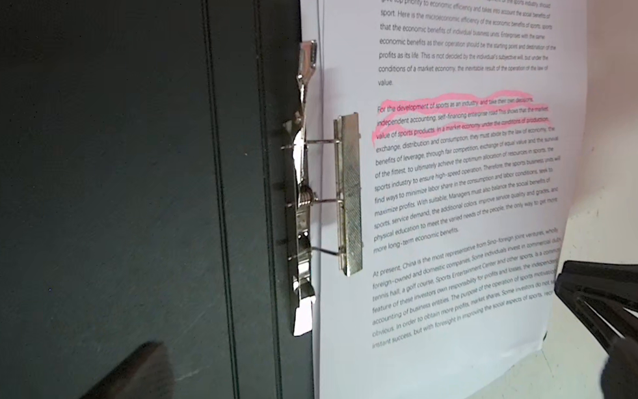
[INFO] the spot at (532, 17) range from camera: 255 millimetres
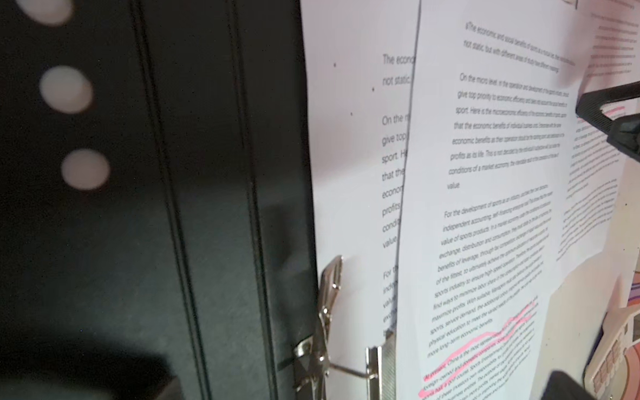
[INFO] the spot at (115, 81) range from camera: 79 millimetres
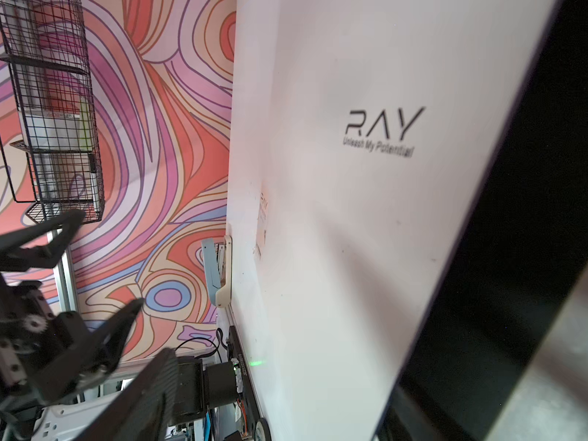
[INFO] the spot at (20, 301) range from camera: 188 millimetres
